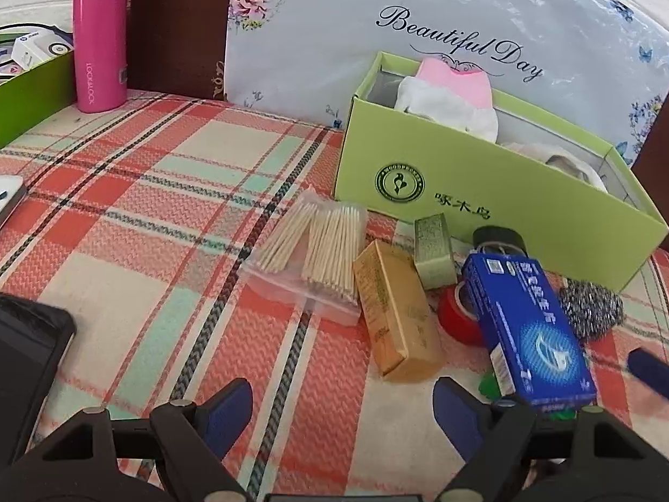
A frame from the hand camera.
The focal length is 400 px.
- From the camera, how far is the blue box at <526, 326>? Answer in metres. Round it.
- 0.21 metres
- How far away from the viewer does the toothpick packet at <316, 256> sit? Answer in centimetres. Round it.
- 26 centimetres
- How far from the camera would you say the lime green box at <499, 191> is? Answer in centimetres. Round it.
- 27 centimetres
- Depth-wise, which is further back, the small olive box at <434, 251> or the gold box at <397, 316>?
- the small olive box
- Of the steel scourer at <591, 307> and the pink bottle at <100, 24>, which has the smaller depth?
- the steel scourer
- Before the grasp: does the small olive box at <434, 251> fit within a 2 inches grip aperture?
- yes
